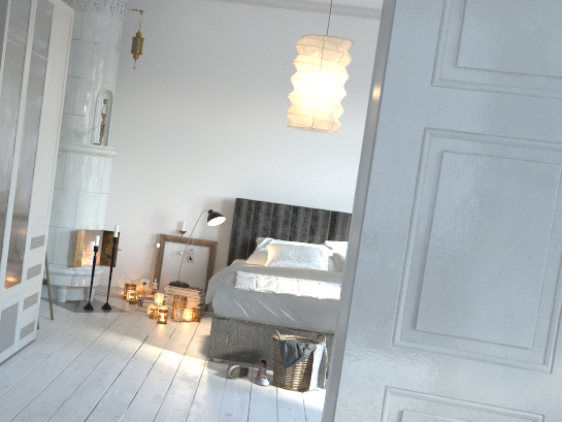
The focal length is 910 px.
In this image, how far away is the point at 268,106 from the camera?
8189 mm

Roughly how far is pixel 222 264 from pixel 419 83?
584 centimetres

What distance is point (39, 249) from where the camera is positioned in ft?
18.8

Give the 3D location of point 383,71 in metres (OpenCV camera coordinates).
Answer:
(0.28, -0.39, 2.64)

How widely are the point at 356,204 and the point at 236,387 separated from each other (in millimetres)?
2865

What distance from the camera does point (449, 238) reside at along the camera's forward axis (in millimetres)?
2533

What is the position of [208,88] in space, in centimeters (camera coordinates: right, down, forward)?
(-65, -110, 817)

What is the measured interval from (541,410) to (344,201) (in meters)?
5.76

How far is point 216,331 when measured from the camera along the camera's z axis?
606 centimetres

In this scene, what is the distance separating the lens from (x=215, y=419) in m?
4.74

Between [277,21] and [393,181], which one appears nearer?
[393,181]

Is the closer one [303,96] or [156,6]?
[303,96]

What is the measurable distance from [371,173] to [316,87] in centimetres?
277

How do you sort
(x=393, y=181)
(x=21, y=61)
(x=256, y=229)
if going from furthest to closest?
(x=256, y=229), (x=21, y=61), (x=393, y=181)

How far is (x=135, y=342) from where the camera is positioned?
6.36m

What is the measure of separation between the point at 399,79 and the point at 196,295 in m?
5.43

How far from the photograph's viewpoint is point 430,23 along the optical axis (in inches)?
99.6

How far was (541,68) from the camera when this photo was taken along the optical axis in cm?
249

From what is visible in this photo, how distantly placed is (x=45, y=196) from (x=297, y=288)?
176cm

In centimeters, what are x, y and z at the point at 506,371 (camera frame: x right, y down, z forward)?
(60, 43, 252)

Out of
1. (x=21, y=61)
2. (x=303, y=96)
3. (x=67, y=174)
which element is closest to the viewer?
(x=21, y=61)

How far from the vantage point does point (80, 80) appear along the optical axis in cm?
745

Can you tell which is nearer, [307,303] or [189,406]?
[189,406]
